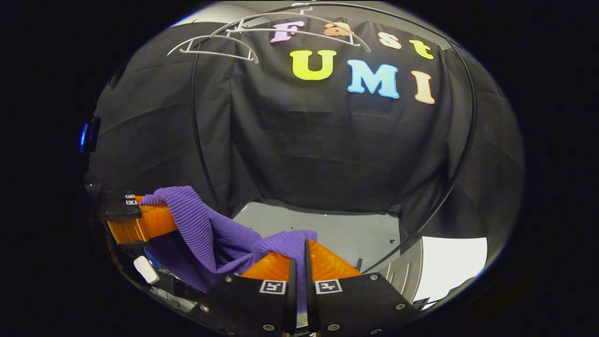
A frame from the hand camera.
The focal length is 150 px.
Q: Point (277, 171) vs point (319, 155): how much deeper into the scene is the first? Use a full sentence.
A: Seen from the camera, point (277, 171) lies further off than point (319, 155) by about 14.8 centimetres.
Q: distance from point (273, 229) to point (286, 164)? Use a full sentence.
A: Point (286, 164) lies at a distance from point (273, 229) of about 57.5 centimetres.
Q: how far is it point (286, 203) to point (277, 171)
Use a full sentence.
A: Point (277, 171) lies at a distance from point (286, 203) of about 36.6 centimetres.
Q: Could you estimate how far point (273, 229) is from the camera? Use a full sentence.
A: From the look of it, point (273, 229) is 107.5 centimetres from the camera.
Q: How far is point (390, 114) located from point (424, 183)? Use a full sentence.
A: The real-world distance between point (390, 114) and point (424, 183) is approximately 62.2 centimetres.
